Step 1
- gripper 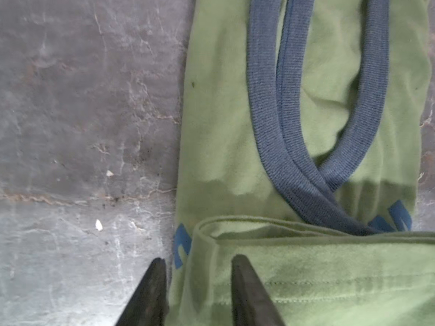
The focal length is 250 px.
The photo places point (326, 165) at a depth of 15 centimeters.
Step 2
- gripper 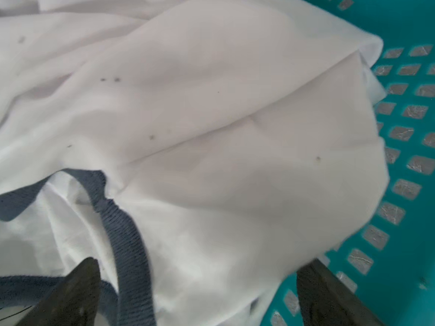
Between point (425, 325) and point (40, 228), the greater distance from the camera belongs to point (40, 228).
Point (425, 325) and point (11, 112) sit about 16 centimeters from each other.
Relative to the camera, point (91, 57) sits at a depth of 9 centimeters.
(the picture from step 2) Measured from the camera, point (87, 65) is 9 centimeters away.
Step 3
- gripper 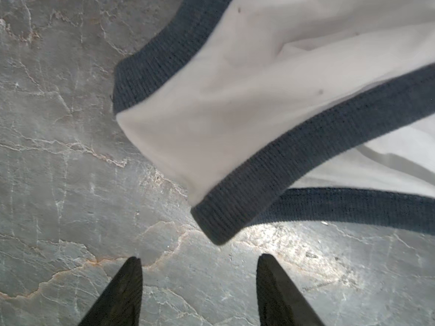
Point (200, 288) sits 15 centimeters from the camera.
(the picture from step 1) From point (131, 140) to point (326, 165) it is 11 centimeters.
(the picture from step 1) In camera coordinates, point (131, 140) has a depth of 12 centimeters.
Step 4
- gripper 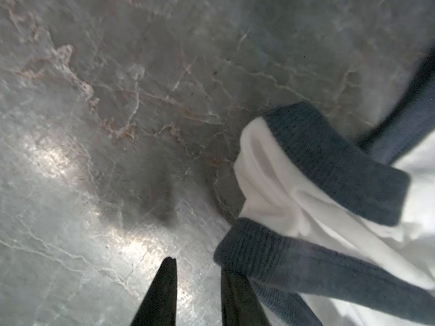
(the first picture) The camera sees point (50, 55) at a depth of 11 centimeters.
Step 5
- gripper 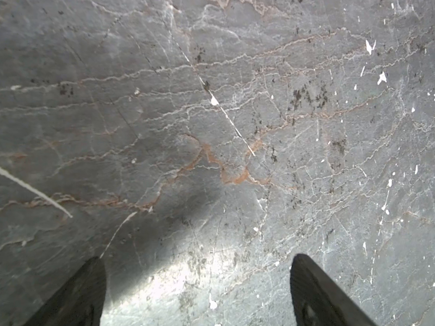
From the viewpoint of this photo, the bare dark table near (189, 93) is 11 centimeters away.
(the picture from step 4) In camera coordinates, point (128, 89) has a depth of 9 centimeters.
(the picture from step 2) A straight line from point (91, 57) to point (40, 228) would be 10 centimeters long.
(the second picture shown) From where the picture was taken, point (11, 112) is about 9 centimeters away.
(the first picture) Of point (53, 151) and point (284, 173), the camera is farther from point (284, 173).
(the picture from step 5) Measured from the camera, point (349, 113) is 17 centimeters away.
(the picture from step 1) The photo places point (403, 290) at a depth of 13 centimeters.
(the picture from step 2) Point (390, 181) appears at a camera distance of 11 centimeters.
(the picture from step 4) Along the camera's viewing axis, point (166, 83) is 9 centimeters out.
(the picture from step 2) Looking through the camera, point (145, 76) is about 9 centimeters away.
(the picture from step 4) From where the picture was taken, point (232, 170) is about 11 centimeters away.
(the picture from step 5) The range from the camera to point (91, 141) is 9 centimeters.
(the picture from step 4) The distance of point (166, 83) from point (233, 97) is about 3 centimeters.
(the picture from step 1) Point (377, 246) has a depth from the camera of 13 centimeters.
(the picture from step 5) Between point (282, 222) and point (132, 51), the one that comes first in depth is point (132, 51).
